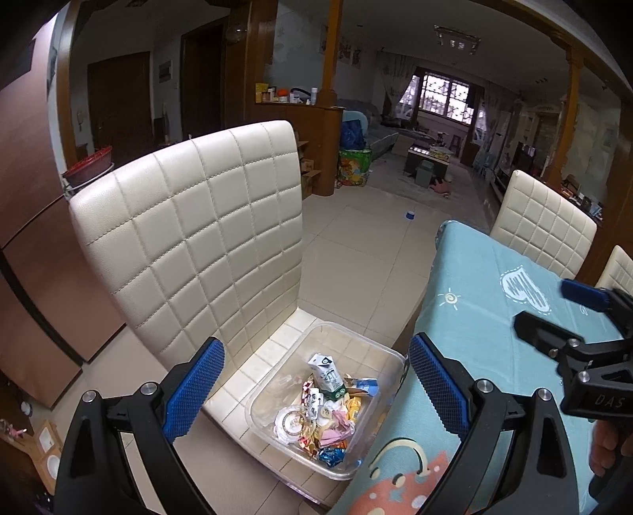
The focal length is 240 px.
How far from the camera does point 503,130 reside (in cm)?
335.2

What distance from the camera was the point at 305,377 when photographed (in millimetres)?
524

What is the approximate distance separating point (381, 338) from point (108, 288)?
1.172m

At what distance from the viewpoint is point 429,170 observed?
2.699 meters

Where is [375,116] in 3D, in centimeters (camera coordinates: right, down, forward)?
(125.8, -327.6, 437.1)

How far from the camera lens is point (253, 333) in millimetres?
544

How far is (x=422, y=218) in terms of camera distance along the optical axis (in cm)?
216.1

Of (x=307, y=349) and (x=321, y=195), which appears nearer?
(x=307, y=349)

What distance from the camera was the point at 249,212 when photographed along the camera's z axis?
1.267 ft

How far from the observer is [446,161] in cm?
263.0

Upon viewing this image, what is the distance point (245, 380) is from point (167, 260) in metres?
0.378

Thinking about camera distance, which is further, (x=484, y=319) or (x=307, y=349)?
(x=307, y=349)

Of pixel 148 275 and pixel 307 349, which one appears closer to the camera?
pixel 148 275

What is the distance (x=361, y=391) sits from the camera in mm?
476

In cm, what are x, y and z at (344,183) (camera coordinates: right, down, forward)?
(30.1, -93.0, 251.3)

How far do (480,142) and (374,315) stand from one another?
210.96 inches

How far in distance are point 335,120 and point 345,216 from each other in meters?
0.866

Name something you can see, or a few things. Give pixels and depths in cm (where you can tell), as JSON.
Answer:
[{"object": "counter", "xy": [495, 317], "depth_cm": 33.0}, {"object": "cream quilted chair", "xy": [190, 238], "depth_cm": 30.5}, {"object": "trash", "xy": [328, 412], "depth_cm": 43.6}, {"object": "clear plastic bin", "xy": [356, 349]}]
